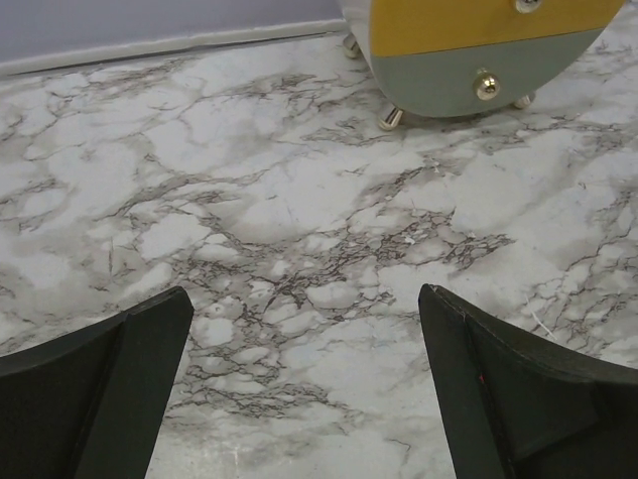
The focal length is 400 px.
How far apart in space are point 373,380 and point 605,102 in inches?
16.12

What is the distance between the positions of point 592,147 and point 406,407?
1.081 feet

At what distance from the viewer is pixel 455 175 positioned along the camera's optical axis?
37.5 centimetres

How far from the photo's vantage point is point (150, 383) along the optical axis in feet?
0.373

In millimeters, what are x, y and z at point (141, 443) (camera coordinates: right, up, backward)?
(-49, -56, -108)

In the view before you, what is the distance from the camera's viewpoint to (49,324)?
0.962ft

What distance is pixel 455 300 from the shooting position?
0.123m

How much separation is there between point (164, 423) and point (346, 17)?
37.2cm

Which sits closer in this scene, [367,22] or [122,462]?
[122,462]

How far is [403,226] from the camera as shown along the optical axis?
1.128 feet

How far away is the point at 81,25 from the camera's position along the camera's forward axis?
0.454 m

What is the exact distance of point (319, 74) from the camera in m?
0.452

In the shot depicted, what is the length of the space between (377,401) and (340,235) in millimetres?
136

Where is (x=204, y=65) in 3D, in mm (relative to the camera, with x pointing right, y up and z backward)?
(-133, 202, -460)

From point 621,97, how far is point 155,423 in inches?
21.67

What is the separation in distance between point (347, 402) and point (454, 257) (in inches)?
5.80

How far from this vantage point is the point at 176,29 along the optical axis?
1.584 ft

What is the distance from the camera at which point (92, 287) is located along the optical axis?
30.9 cm

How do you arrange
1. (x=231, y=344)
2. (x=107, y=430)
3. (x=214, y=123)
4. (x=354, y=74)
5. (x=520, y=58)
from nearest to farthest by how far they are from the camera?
(x=107, y=430) < (x=231, y=344) < (x=520, y=58) < (x=214, y=123) < (x=354, y=74)

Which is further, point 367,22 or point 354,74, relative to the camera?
point 354,74

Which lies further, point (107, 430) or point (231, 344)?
point (231, 344)

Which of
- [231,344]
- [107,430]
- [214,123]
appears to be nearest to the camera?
[107,430]

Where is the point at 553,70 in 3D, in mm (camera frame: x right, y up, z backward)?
(221, 160, -368)
